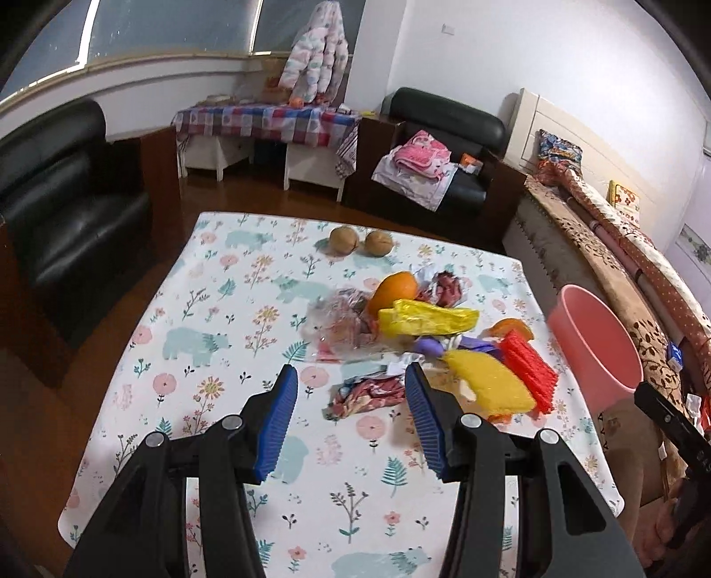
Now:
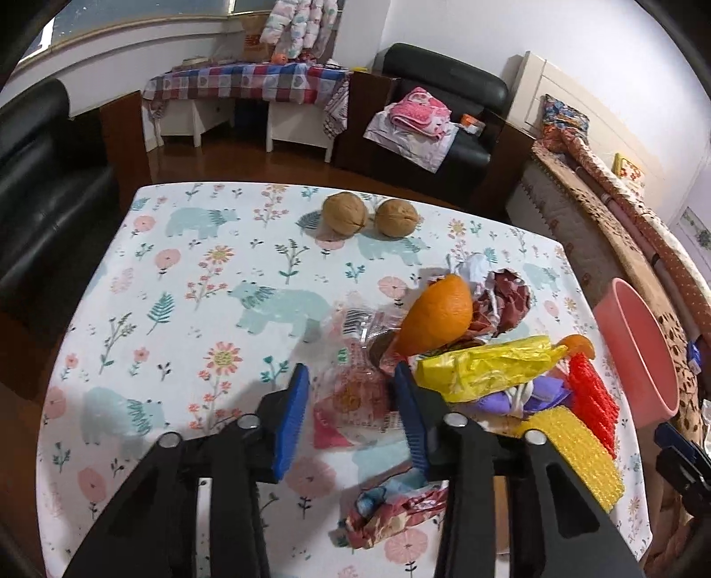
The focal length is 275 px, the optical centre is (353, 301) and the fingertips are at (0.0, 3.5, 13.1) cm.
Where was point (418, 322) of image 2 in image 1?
[381, 295]
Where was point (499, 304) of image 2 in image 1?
[438, 290]
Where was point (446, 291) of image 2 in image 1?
[398, 278]
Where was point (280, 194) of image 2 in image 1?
[303, 226]
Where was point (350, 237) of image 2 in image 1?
[348, 254]
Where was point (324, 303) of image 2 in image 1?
[329, 290]
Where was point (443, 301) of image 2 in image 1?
[396, 283]
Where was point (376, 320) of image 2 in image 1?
[358, 294]
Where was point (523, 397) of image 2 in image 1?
[453, 345]
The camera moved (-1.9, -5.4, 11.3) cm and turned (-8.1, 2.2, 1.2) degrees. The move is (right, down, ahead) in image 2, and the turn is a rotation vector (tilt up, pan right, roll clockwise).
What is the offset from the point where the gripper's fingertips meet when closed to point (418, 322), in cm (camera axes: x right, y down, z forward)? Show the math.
In image 1: (381, 295)
Lens distortion: small
Without the rotation = (381, 295) rotated by (8.1, -2.2, -1.2) degrees = (370, 255)
Disparity in y = 255 - 322 = -67 px
Pixels from centre = 255 - 301 = -46 px
Depth = (focal length × move down - pixels from centre × move ahead) / disparity = (275 × (-5.4) - (-46) × 11.3) / (-67) = (-1485 - (-519.8)) / (-67) = -965.2 / (-67) = 14.4 cm
Right of the camera = (x - centre x) × depth / focal length = (418 - 353) × 14.4 / 275 = 3.4 cm
Down from the camera = (y - centre y) × depth / focal length = (322 - 301) × 14.4 / 275 = 1.1 cm
From the fingertips = (right, down, depth) - fingertips = (3.4, 1.1, 14.4) - (0.0, 3.5, 13.1) = (3.4, -2.4, 1.3) cm
Would closing now pinch that exact spot? no
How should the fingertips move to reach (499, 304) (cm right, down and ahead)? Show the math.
In image 1: (438, 290)
Lens distortion: too large to triangulate
Depth by eye ≈ 16.4 cm
Right of the camera ≈ 9.7 cm
Down from the camera ≈ 0.2 cm
From the fingertips = (right, down, depth) - fingertips = (9.7, 0.2, 16.4) - (0.0, 3.5, 13.1) = (9.7, -3.3, 3.3) cm
Would closing now pinch that exact spot? no
